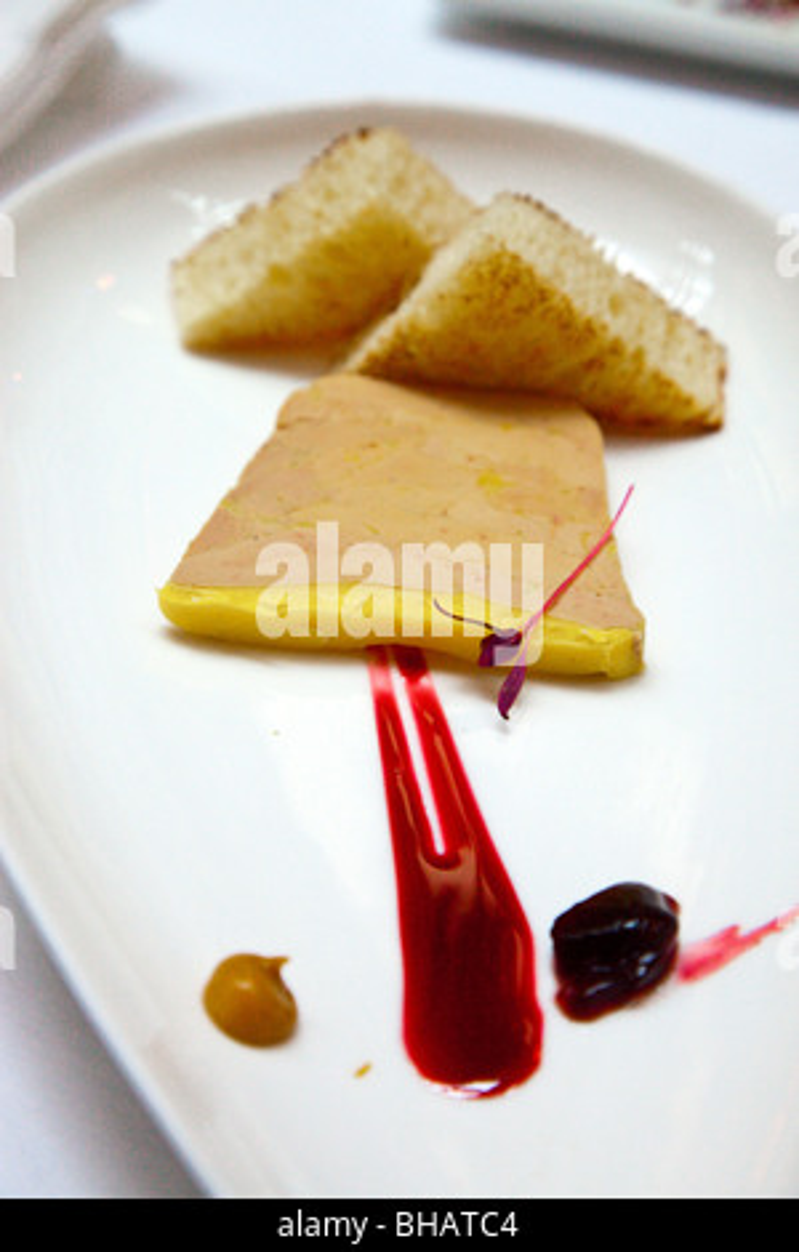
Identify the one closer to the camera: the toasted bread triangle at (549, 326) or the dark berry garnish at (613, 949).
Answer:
the dark berry garnish
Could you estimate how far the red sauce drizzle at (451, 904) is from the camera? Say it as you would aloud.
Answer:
two hundred thirty-five millimetres
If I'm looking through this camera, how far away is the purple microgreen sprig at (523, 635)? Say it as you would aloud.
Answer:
two hundred sixty-seven millimetres
